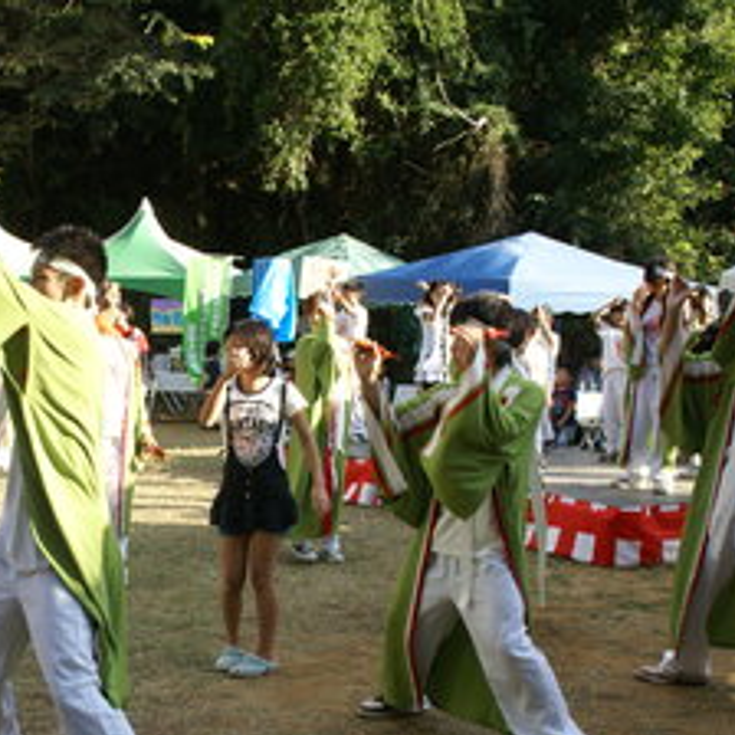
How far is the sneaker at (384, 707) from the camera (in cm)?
481.2
